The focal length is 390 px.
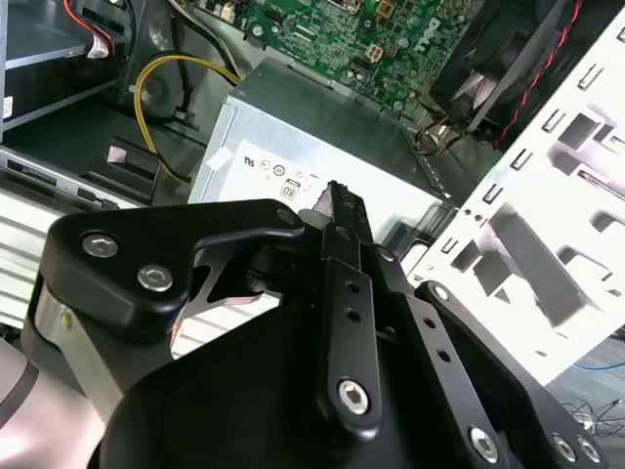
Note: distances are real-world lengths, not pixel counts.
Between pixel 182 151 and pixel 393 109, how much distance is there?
0.620 ft

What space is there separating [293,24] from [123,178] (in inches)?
7.15

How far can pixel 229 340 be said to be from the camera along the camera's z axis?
7.4 centimetres

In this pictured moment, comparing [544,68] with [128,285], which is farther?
[544,68]

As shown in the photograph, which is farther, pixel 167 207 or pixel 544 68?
pixel 544 68

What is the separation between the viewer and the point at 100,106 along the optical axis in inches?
13.14

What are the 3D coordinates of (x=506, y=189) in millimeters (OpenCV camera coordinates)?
(103, -22, 202)

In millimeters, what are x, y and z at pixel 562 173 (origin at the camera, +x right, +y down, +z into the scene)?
(241, -56, 369)

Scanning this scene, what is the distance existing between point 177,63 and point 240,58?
0.056 metres

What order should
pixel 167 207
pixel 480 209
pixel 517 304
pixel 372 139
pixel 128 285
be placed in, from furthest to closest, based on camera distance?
pixel 517 304
pixel 372 139
pixel 480 209
pixel 167 207
pixel 128 285

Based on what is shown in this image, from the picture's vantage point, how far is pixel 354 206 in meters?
0.156

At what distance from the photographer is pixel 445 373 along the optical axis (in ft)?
0.260

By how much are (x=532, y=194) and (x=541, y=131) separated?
22.4cm

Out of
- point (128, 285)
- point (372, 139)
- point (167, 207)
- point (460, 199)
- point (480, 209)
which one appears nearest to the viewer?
point (128, 285)

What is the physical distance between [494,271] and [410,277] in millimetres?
218

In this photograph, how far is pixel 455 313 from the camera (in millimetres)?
114

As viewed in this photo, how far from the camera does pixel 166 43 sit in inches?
12.86

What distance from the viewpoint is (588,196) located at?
1.248 ft

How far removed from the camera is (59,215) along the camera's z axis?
22.3cm

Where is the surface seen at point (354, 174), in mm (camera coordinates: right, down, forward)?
(24, -32, 217)

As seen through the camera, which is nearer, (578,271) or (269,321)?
(269,321)

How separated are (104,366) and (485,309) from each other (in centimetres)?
47.8

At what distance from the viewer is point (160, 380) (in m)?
0.061
